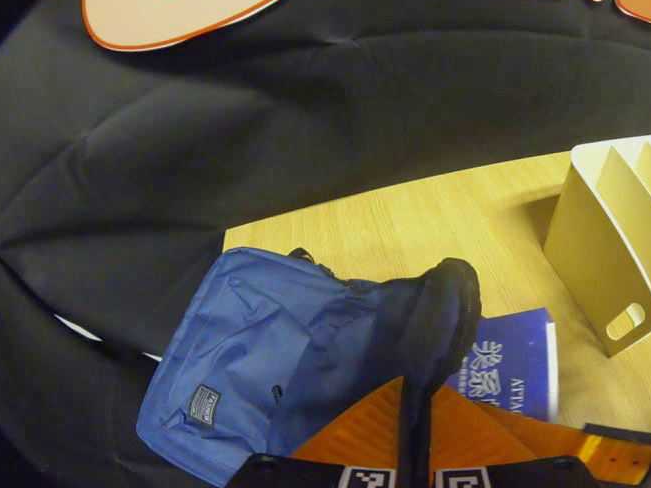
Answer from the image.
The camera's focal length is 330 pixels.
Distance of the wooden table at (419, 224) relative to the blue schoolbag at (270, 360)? 13.7 in
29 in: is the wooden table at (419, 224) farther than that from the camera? nope
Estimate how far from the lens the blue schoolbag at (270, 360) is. 11.5 in
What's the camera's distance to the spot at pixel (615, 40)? 9.4 in
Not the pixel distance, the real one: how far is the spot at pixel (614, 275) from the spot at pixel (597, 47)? 15.9 in
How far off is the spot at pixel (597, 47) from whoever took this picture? 10.3 in
